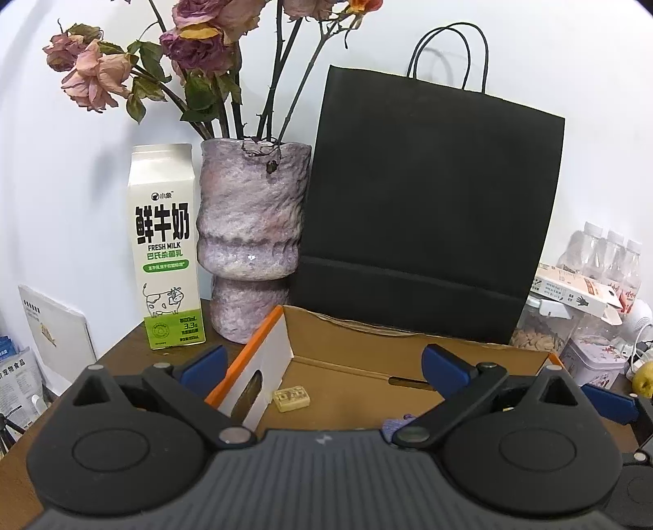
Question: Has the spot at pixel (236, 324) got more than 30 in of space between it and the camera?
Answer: No.

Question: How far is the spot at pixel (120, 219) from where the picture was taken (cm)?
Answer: 46.0 cm.

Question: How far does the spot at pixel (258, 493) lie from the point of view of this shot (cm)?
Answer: 4.2 cm.

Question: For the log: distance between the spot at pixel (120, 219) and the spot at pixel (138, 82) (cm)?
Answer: 32.4 cm.

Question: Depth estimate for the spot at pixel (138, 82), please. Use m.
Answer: 0.213 m.

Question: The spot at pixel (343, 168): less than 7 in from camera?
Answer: No.

